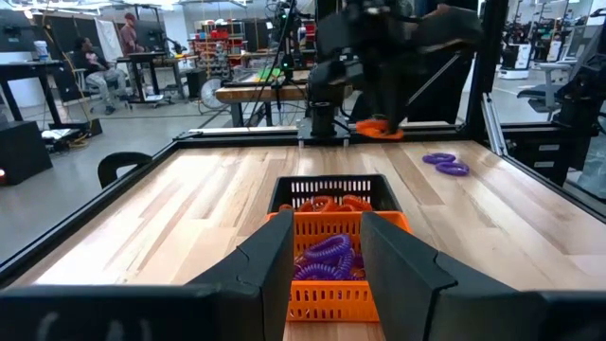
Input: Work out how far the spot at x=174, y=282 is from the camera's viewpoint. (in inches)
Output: about 13.1 in
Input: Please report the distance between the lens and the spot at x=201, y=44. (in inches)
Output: about 150.9 in
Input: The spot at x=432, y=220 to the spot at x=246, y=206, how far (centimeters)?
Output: about 28.2 cm
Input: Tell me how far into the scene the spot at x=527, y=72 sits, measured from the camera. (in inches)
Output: about 150.7 in
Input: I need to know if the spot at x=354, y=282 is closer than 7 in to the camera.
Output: no
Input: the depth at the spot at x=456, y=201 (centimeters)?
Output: about 48.1 cm
